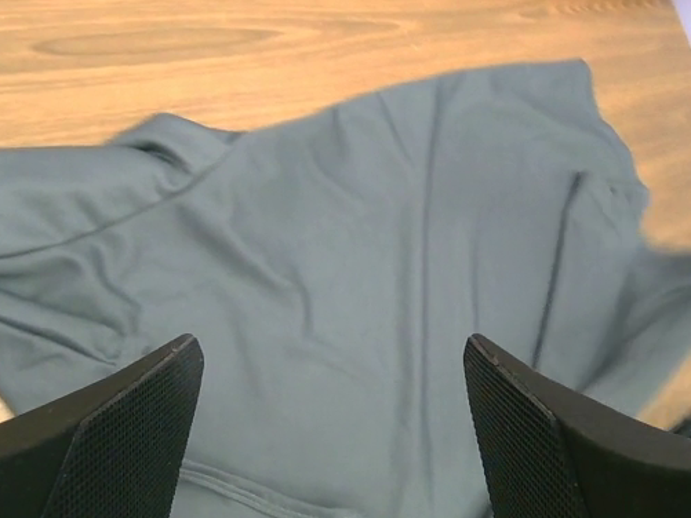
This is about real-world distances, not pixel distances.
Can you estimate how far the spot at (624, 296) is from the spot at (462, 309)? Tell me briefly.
Looks like 0.188 metres.
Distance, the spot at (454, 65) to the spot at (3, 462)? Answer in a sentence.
The distance is about 0.450 metres.
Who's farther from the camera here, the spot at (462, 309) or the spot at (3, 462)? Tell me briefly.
the spot at (462, 309)
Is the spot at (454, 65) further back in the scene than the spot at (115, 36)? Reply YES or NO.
YES
